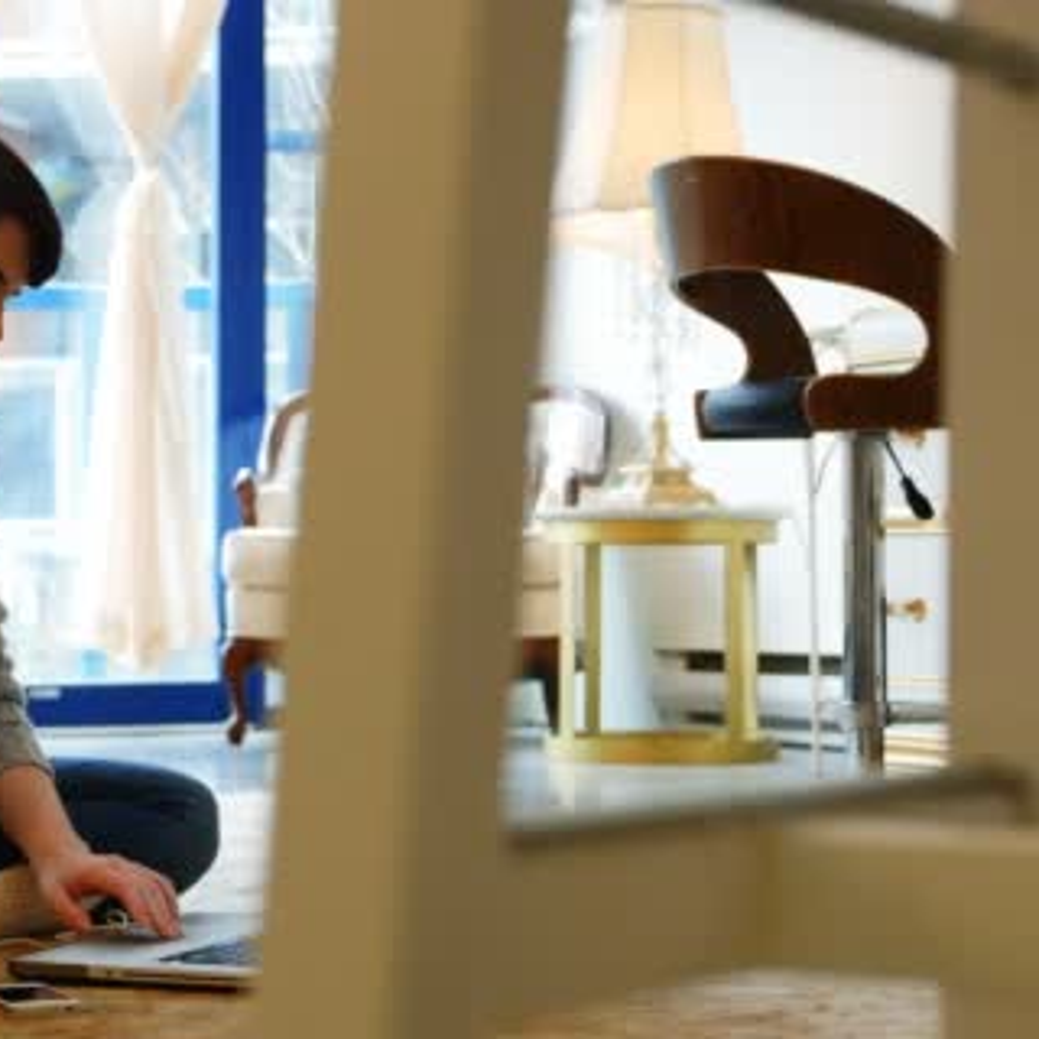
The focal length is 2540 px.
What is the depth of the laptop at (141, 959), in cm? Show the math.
Endpoints: (9, 959), (257, 959)
Real span ≈ 18.2 cm
Span in pixels = 257 - 9 = 248 px
Depth = focal length × real span / span in pixels = 2540 × 18.2 / 248 = 186.4 cm
